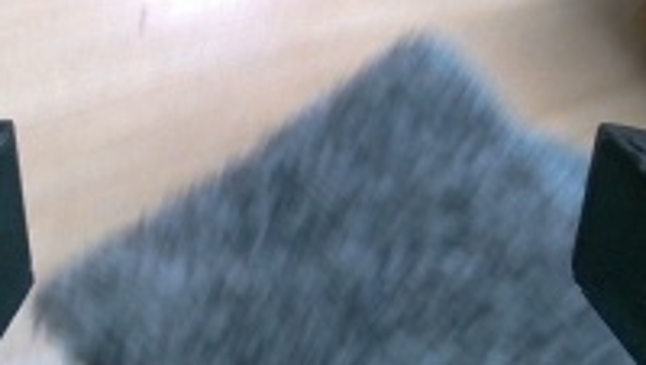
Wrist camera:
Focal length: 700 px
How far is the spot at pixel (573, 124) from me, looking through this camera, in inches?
8.6 inches
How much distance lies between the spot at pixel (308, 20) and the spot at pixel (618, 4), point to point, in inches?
4.3 inches
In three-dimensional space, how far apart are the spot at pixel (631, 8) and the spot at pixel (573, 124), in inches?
2.5 inches
